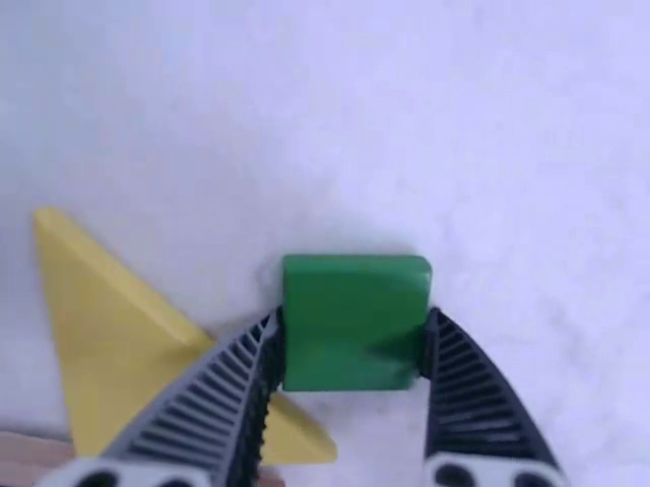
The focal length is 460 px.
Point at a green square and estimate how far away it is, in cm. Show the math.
Pixel: (355, 308)
Edges: (285, 322), (423, 322)
Size in the image = 423 - 285 = 138 px
Physical size: about 3.4 cm
Depth = focal length * physical size / size in the image = 460 * 3.4 / 138 = 11.3 cm
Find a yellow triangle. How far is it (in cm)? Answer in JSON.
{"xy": [125, 344], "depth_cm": 12.2}
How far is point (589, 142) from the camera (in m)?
0.11
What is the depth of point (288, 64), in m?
0.10
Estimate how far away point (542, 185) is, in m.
0.12
